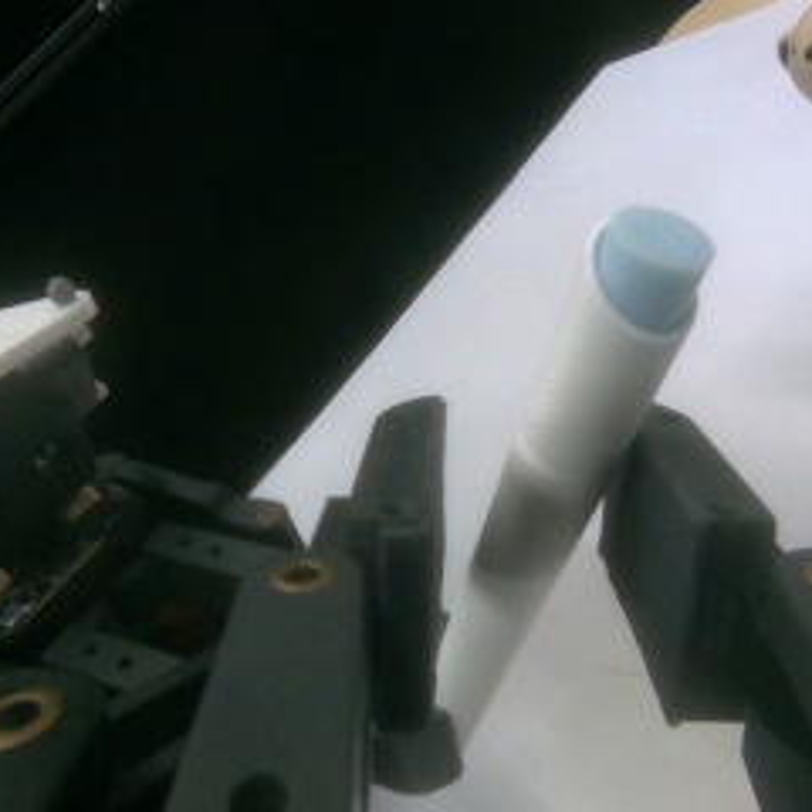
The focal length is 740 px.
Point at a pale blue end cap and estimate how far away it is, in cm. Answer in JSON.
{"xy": [651, 245], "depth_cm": 6.7}
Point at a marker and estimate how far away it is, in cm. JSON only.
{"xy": [630, 309], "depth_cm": 7.0}
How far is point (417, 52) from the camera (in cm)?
123.7
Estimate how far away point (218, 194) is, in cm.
112.7
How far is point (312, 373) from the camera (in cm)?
121.1
